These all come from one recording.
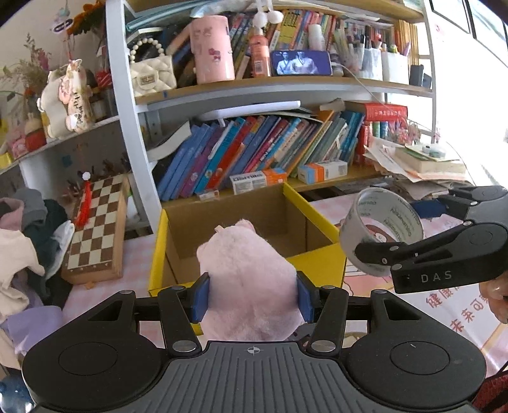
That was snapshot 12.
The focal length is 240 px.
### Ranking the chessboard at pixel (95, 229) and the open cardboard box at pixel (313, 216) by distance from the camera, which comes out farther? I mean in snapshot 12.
chessboard

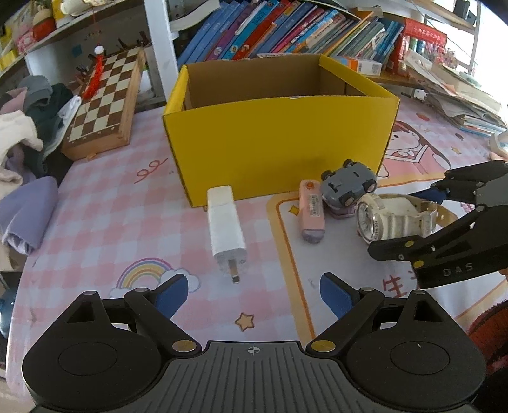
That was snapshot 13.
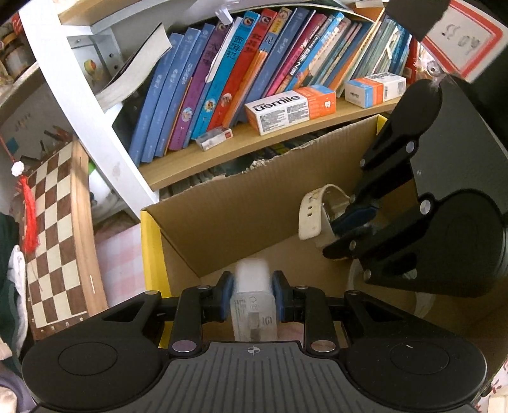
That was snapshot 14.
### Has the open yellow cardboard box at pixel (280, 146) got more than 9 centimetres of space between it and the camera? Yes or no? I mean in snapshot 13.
Yes

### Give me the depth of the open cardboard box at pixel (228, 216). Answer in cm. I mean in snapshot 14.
21.1

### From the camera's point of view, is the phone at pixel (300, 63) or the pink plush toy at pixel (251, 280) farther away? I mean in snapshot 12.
phone

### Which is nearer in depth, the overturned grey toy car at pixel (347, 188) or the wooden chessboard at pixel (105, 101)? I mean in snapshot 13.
overturned grey toy car

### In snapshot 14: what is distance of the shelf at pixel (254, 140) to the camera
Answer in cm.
35.0

